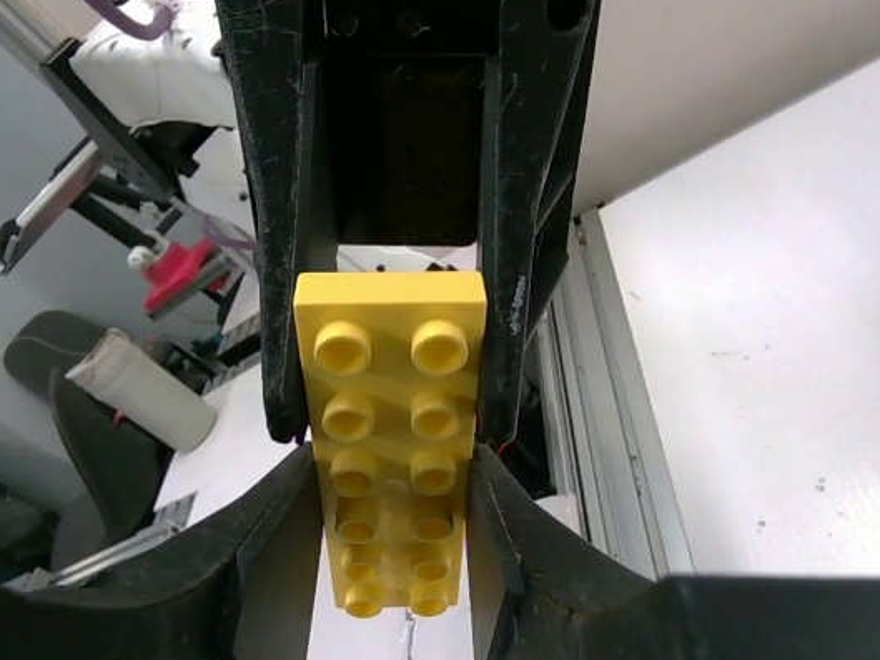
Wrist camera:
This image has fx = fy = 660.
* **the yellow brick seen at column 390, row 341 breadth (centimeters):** 3
